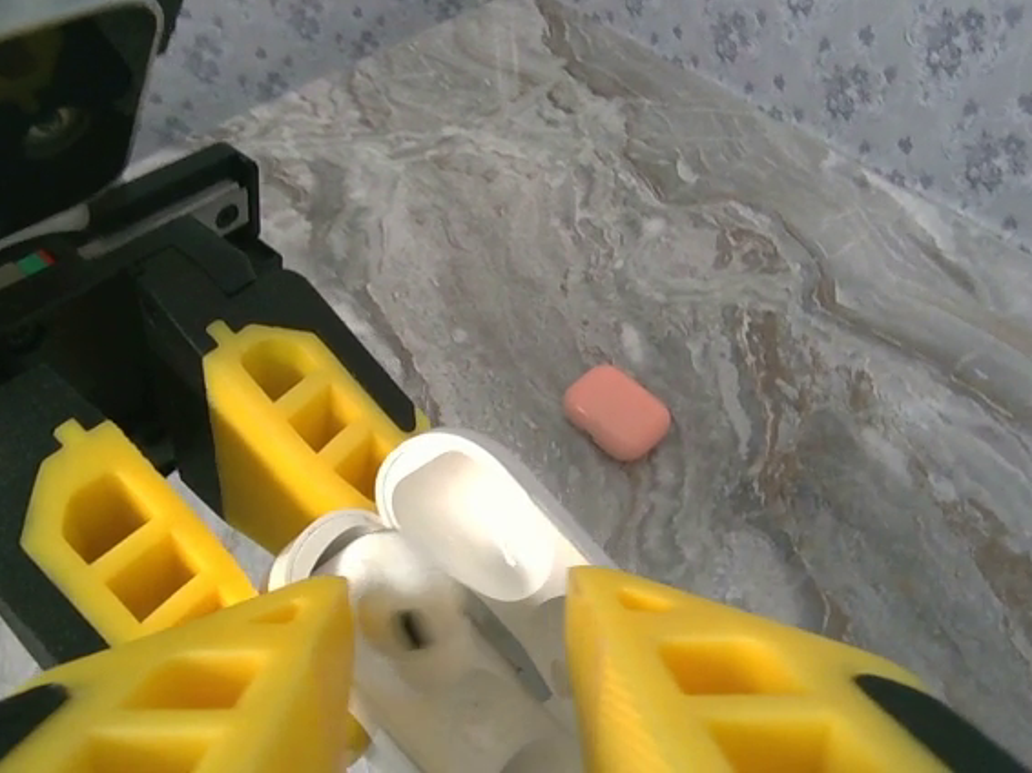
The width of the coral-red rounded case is 6.0 cm.
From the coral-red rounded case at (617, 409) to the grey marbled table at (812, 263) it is 19.5 cm.
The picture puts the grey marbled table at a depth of 49.1 cm.
